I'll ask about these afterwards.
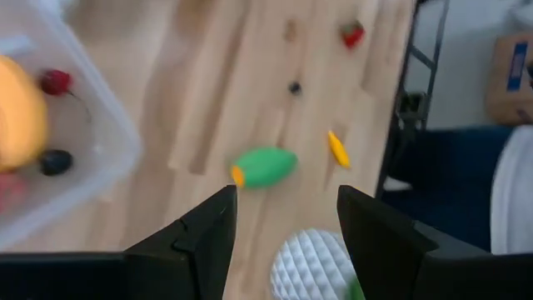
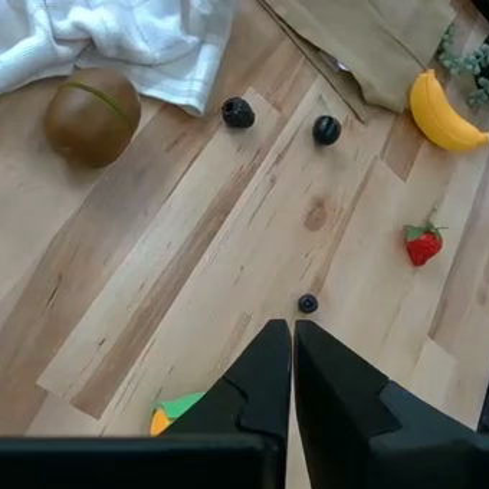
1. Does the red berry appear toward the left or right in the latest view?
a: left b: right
b
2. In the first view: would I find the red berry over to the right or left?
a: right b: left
b
